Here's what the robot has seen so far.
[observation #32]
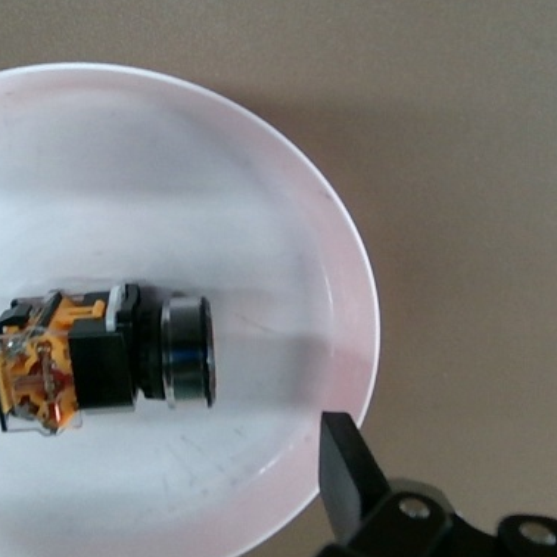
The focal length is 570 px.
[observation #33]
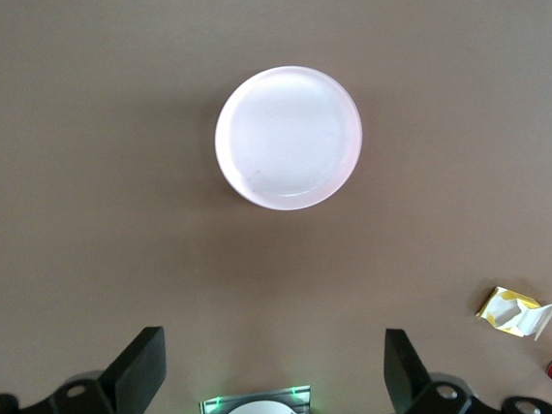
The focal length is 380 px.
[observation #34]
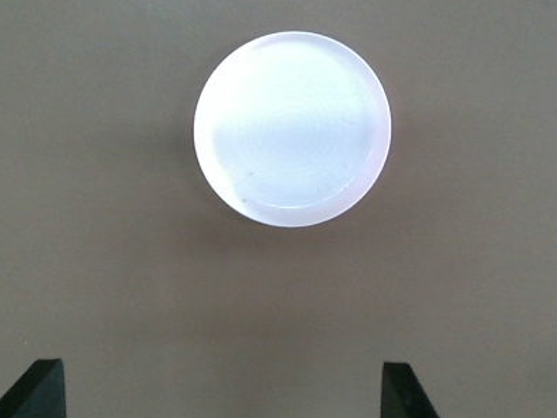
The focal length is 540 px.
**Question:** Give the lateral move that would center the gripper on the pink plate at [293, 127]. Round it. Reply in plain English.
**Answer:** The left-right offset of the pink plate at [293, 127] with respect to the end effector is 4 cm to the right.

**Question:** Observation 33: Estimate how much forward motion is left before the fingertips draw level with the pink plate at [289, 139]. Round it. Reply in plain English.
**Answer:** The fingertips would draw even with the pink plate at [289, 139] after a forward move of 34 cm.

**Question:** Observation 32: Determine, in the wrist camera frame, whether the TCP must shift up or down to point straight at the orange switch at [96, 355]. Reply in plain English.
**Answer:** To face the orange switch at [96, 355] head-on, the arm should shift in its camera frame up.

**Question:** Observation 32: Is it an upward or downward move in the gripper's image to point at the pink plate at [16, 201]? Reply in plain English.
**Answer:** In the camera picture, the vertical way to aim at the pink plate at [16, 201] is up.

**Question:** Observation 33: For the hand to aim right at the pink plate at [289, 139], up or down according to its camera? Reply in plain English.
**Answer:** For the jaws to point directly at the pink plate at [289, 139], the camera frame direction is up.

